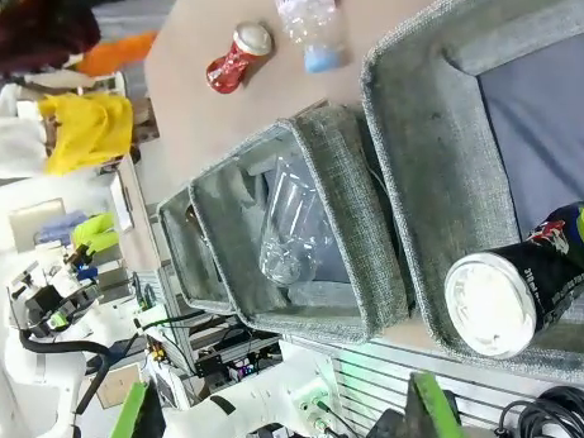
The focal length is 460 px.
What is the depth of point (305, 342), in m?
1.004
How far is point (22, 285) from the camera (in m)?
0.797
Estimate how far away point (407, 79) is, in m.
0.306
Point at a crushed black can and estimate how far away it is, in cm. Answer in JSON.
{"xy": [508, 293], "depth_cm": 19.0}
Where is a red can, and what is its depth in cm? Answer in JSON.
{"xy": [252, 43], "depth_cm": 50.4}
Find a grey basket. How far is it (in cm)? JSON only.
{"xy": [229, 214], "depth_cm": 64.4}
